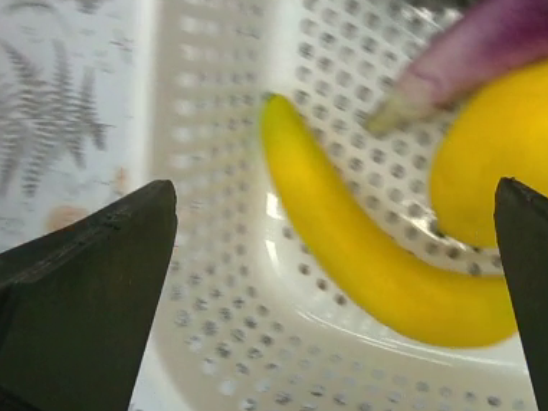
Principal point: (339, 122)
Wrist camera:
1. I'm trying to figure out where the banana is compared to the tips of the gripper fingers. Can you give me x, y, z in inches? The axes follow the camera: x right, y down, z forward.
1.7, 2.4, 3.8
